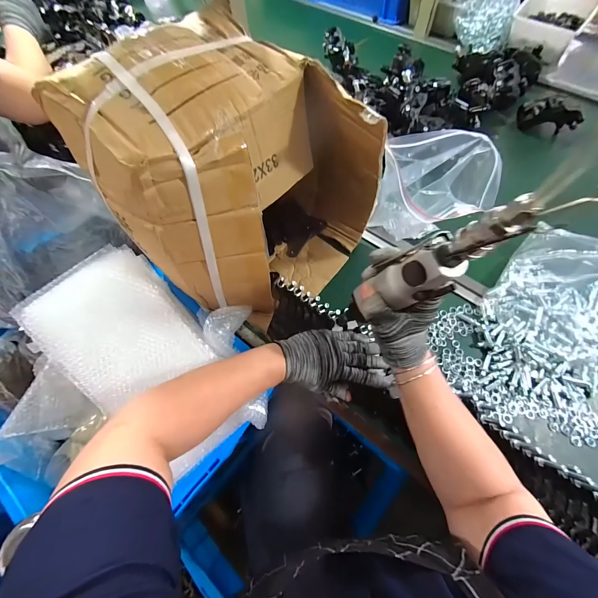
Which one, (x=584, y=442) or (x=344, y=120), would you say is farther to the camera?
(x=584, y=442)

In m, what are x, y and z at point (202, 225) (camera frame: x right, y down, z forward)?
(-0.106, -0.081, 0.316)

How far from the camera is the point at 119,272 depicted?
0.382 m

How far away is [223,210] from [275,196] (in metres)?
0.095

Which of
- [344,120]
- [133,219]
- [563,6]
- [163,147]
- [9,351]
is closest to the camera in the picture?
[163,147]

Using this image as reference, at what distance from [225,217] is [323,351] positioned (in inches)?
8.95

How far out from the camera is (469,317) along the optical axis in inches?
18.75

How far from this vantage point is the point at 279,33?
111.4 cm

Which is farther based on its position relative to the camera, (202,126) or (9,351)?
(9,351)

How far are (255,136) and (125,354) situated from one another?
324mm

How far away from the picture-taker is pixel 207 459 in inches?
15.22

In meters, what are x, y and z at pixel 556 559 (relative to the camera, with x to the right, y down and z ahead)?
(0.205, 0.207, 0.224)

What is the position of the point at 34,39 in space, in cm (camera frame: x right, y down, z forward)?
(-57.9, -57.0, 63.2)

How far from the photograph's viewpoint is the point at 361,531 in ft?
1.206

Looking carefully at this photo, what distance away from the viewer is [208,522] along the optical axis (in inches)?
32.60

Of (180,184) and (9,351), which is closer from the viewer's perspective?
(180,184)

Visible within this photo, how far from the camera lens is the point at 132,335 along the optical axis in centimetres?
39.1

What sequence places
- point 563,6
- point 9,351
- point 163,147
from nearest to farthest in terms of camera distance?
point 163,147, point 9,351, point 563,6

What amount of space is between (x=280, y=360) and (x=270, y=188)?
228 millimetres

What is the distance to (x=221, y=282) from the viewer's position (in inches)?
15.18

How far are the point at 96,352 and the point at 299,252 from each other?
0.357m

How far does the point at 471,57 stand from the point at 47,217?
0.938 metres

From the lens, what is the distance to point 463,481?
0.314m
